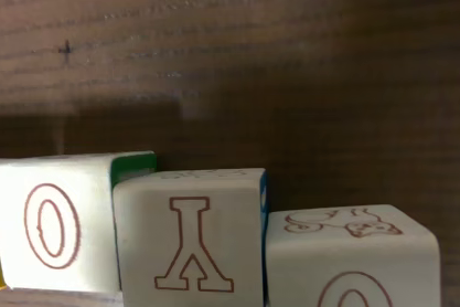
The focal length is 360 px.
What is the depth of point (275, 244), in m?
0.07
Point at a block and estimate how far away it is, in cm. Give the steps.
Pixel: (353, 285)
Edges: (270, 296), (439, 293)
Apparent size = sqrt((439 - 270)^2 + (296 - 293)^2) = 169 px
Real size ≈ 2.9 cm
Distance from the camera = focal length * real size / apparent size = 360 * 2.9 / 169 = 6.2 cm
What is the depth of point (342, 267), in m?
0.06
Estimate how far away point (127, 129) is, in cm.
10.1
